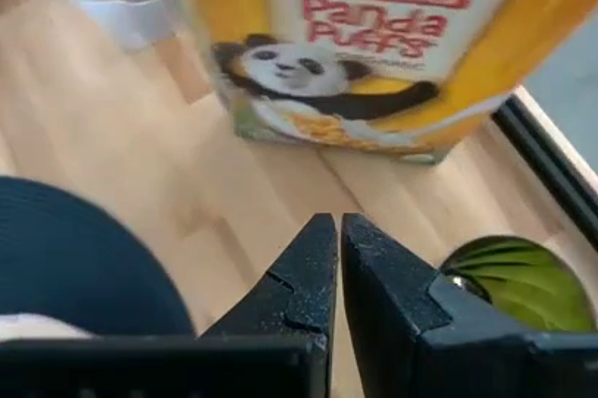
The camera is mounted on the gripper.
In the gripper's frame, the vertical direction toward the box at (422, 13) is up.
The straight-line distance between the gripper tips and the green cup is 18.3cm.
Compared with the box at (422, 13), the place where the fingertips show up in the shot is lower.
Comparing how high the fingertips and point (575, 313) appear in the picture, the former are higher.
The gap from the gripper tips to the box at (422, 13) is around 12.4cm.
